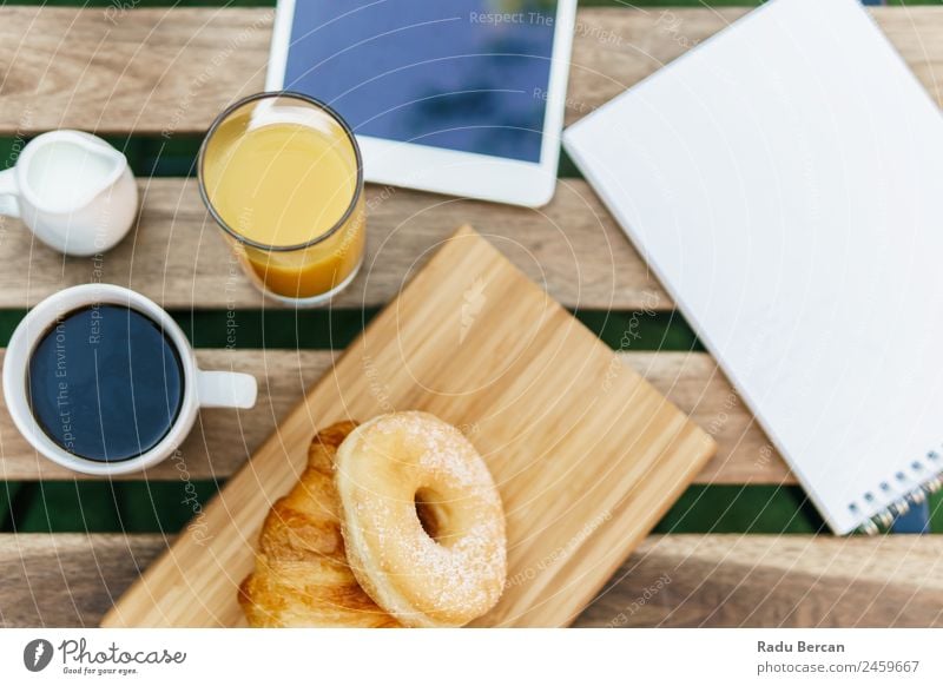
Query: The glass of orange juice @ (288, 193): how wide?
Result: 6.6 centimetres
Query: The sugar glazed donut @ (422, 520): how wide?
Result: 9.5 centimetres
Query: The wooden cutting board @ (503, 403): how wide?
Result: 16.9 centimetres
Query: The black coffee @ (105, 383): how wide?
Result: 6.9 centimetres
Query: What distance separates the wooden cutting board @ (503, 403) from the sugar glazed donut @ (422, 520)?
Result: 6.7 centimetres
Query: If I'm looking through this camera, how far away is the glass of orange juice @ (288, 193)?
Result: 54.3 centimetres
